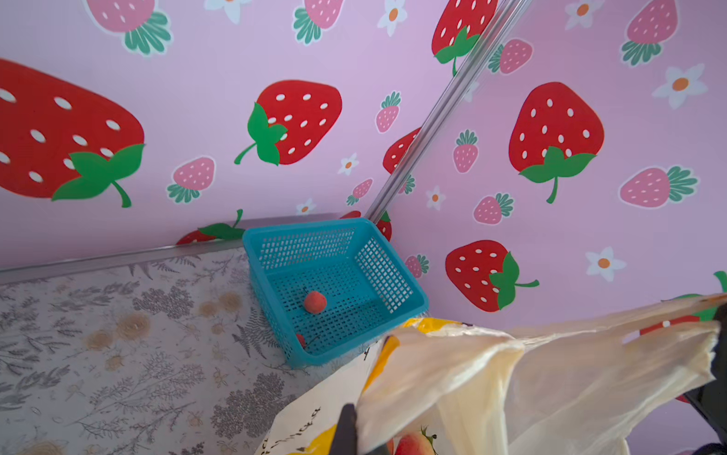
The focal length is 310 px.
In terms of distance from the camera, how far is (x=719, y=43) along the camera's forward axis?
19.82 inches

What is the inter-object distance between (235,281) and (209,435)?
10.03 inches

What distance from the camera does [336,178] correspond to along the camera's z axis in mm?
775

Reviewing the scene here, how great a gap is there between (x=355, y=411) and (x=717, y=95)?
74.2cm

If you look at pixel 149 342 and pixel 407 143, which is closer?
pixel 149 342

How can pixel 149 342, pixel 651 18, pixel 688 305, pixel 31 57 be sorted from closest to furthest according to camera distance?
pixel 688 305 < pixel 31 57 < pixel 149 342 < pixel 651 18

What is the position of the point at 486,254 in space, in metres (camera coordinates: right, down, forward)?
(0.306, 0.066, 0.774)

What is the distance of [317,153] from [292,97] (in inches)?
5.75

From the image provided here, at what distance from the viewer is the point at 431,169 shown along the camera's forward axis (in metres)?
0.862

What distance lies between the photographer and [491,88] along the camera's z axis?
741 mm

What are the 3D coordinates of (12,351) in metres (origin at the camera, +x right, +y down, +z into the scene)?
(-0.439, 0.144, 0.373)

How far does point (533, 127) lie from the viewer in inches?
27.02

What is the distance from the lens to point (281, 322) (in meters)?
0.470

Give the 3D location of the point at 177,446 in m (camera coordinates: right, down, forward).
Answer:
(-0.244, 0.268, 0.390)

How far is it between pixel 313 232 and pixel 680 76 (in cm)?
69.7

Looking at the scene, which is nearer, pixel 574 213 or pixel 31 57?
pixel 31 57

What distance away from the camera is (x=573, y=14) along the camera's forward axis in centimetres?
62.8

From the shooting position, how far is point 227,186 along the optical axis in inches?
23.19

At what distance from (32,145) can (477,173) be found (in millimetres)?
791

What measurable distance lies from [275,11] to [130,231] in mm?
407

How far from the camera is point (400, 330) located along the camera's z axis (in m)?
0.118

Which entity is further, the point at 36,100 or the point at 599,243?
the point at 599,243

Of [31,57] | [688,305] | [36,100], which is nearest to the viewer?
[688,305]
